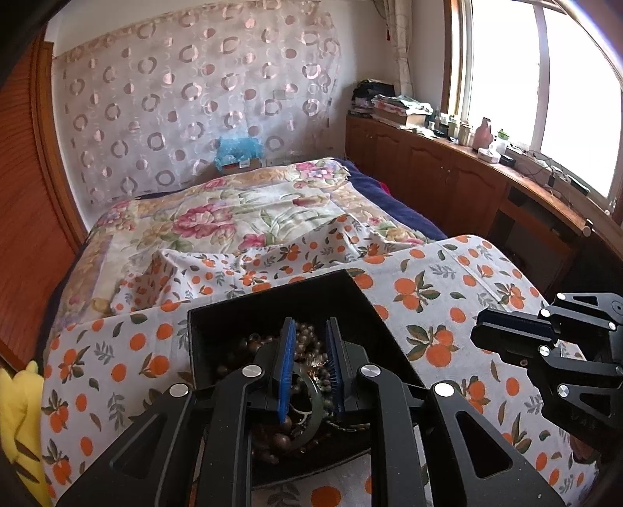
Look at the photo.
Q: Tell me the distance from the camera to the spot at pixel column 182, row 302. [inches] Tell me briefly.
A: Looks like 9.1 inches.
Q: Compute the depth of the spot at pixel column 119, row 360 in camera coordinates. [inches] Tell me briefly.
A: The depth is 6.7 inches.
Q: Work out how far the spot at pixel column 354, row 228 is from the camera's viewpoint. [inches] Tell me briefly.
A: Maybe 24.9 inches.
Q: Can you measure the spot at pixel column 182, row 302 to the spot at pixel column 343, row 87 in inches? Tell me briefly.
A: Roughly 84.6 inches.
